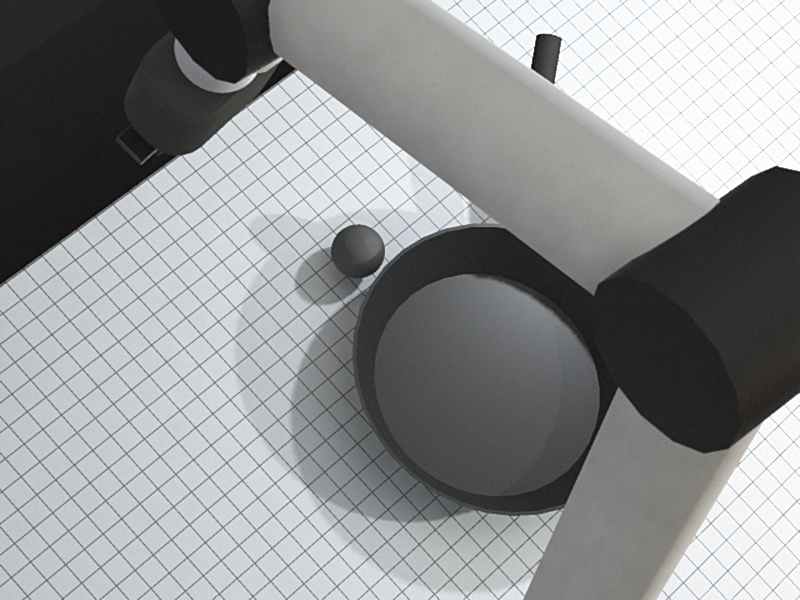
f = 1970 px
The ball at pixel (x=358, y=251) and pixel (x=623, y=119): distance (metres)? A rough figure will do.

around 0.3 m

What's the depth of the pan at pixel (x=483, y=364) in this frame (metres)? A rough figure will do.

around 1.6 m

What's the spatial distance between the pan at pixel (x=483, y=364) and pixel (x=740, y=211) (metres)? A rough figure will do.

around 0.7 m

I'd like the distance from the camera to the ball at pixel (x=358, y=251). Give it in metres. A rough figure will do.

around 1.5 m

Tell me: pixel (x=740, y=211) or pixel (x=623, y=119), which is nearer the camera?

pixel (x=740, y=211)

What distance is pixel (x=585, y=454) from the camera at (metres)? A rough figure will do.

around 1.6 m

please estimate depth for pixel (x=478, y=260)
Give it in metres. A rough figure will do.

around 1.6 m

